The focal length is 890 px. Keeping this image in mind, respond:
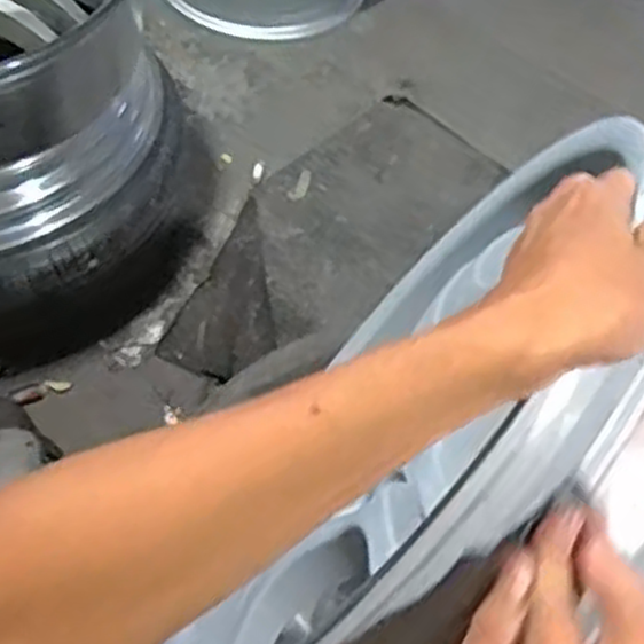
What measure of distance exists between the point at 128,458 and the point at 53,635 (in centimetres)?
6.2

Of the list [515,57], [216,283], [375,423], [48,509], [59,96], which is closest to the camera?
[48,509]

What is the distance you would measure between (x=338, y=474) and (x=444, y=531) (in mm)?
73

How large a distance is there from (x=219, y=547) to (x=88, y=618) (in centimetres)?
5.1

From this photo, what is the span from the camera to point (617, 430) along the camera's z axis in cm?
41.4

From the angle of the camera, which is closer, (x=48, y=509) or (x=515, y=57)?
(x=48, y=509)

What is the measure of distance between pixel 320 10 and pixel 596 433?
3.605ft

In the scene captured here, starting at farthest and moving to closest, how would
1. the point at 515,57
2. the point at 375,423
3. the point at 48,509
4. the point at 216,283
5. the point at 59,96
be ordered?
the point at 515,57
the point at 216,283
the point at 59,96
the point at 375,423
the point at 48,509

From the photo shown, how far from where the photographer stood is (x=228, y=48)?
135.1 cm

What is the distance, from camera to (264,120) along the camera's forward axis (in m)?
1.279

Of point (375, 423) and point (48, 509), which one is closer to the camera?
point (48, 509)

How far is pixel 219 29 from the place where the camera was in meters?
1.360

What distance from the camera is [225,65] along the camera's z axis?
1330 millimetres

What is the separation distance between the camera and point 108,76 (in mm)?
898

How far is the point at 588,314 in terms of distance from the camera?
0.356m

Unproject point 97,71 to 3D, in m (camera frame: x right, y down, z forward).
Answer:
(-0.234, -0.261, 0.884)

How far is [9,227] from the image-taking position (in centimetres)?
87.4

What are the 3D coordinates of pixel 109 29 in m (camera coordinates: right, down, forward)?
(-0.224, -0.308, 0.890)

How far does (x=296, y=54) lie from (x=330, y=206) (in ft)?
1.039

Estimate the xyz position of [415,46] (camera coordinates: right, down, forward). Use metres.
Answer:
(0.145, -0.437, 1.394)

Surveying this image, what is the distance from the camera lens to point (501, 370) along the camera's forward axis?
34.5 cm

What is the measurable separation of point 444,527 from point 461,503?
0.012 metres

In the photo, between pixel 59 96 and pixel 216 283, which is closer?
pixel 59 96
